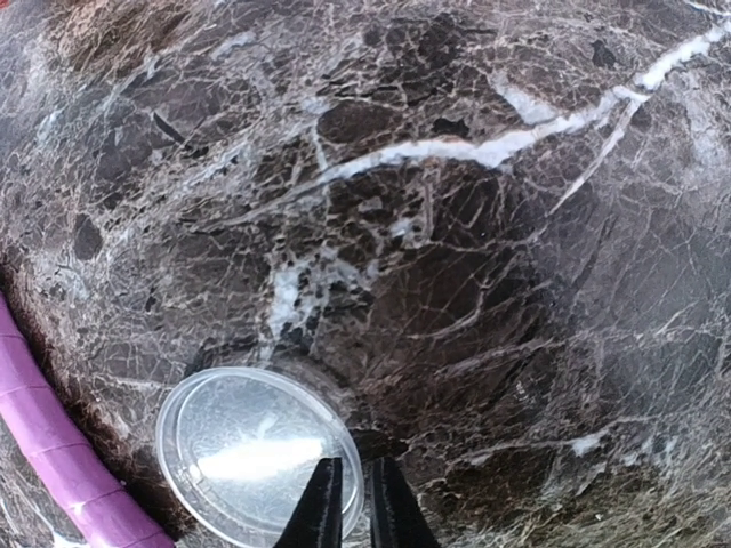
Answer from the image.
Q1. Find the depth of the point at (307, 498).
A1. 7.3 cm

Q2. What's the as-the-crow-flies distance from the point at (584, 174) to the point at (49, 395)?
A2. 19.3 cm

Q3. What's the camera depth reading for the point at (77, 497)?
A3. 10.0 cm

Q4. Determine whether the point at (410, 121) is located at a distance greater than 5 cm from the camera. Reply YES or NO.
A4. YES

Q5. Could you check if the point at (279, 212) is closer to the camera than 6 cm? Reply YES or NO.
A5. NO

Q6. What is the distance between the camera and the point at (49, 395)?
A6. 11.5 cm

